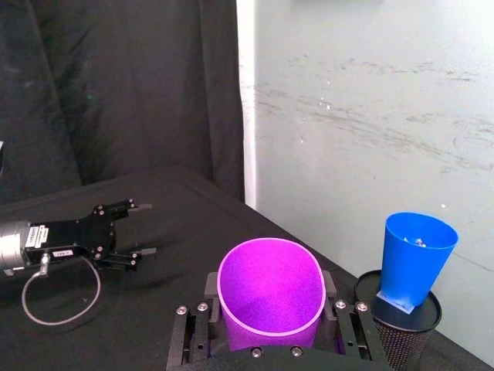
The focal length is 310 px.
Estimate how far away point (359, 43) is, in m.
0.66
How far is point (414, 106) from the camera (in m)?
0.59
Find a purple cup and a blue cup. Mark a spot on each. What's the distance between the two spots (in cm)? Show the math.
Purple cup: pixel (272, 291), depth ≈ 17.2 cm
Blue cup: pixel (414, 273), depth ≈ 28.7 cm
Gap across the image ≈ 14.7 cm
Depth gap = 28.7 - 17.2 = 11.5 cm
Distance = √(gap across the image² + depth gap²) = √(14.7² + 11.5²) = 18.7 cm
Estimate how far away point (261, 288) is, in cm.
17.2
